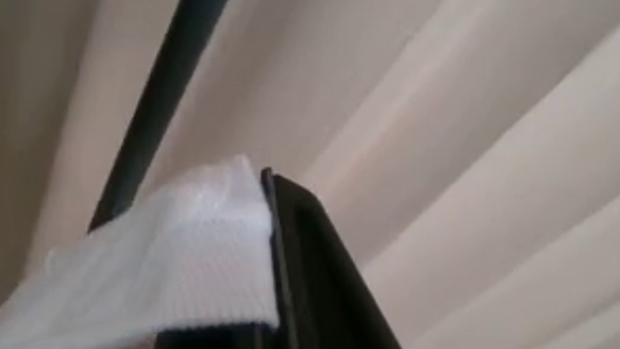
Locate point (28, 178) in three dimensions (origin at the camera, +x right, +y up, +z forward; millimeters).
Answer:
(-312, -3, 721)

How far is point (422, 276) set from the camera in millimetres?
935

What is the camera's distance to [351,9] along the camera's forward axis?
0.57m

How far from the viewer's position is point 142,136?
1.080ft

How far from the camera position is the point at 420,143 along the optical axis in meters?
0.72

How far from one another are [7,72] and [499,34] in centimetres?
44.4

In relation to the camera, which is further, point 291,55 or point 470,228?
point 470,228

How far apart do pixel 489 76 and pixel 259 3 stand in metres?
0.22

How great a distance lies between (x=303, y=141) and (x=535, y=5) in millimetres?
239

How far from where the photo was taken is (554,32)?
0.60m

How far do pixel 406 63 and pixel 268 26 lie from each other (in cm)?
12.6

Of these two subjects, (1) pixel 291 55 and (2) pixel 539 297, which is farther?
(2) pixel 539 297

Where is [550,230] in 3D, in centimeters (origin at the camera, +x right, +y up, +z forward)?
(27.9, -6.9, 85.4)

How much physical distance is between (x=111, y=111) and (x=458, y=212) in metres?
0.42

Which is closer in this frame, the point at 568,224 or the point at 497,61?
the point at 497,61

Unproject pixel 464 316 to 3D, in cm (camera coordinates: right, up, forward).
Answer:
(22.3, -21.0, 103.4)

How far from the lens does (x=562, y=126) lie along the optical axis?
2.304 feet

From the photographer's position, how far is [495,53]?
2.037ft

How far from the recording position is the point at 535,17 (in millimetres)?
590

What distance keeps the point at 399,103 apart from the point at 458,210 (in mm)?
199

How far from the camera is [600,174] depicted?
769 millimetres
